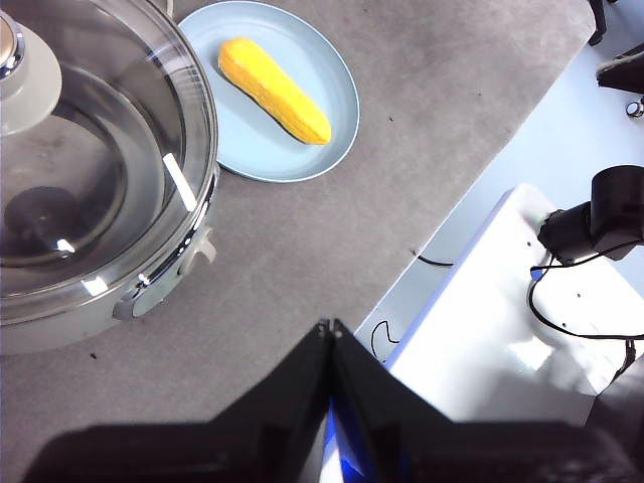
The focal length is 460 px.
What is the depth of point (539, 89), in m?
0.65
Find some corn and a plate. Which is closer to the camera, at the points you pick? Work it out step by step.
Corn: at (274, 89), depth ≈ 44.0 cm
Plate: at (337, 117), depth ≈ 49.3 cm
Comparison: 44.0 < 49.3
Closer: corn
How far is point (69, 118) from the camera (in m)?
0.35
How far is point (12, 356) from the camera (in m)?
0.33
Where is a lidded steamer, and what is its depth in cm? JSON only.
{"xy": [151, 292], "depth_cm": 29.0}
